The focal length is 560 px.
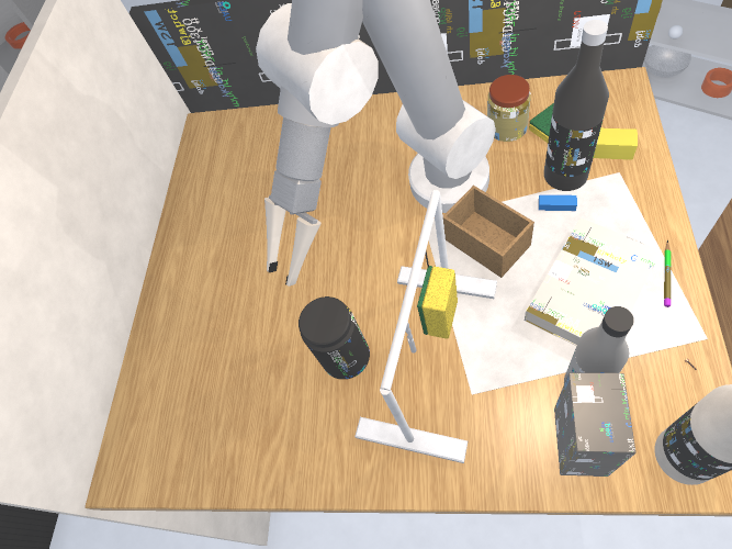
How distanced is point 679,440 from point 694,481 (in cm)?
9.1

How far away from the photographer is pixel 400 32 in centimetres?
64.5

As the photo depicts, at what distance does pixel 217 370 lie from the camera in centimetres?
91.6

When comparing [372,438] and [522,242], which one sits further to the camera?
[522,242]

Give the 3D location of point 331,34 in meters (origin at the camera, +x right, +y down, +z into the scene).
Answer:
(-0.038, -0.272, 0.633)

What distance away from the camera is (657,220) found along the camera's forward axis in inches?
35.40

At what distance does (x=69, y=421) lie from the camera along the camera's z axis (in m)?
0.826

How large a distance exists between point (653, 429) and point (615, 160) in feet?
1.543

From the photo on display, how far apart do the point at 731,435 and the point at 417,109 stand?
0.545 metres

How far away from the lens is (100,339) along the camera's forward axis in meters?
0.903

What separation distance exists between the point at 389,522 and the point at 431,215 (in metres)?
1.117

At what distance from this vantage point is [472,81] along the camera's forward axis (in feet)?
3.827

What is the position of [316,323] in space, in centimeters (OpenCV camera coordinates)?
(-6.7, 6.6, 75.9)

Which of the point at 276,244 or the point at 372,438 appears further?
the point at 276,244

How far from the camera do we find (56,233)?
0.821 meters

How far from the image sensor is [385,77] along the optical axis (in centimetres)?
116.8

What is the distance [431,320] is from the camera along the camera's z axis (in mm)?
729

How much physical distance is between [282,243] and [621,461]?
2.120 ft

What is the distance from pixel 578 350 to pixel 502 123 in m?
0.478

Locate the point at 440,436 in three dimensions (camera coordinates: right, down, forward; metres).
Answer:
(0.106, 0.229, 0.787)
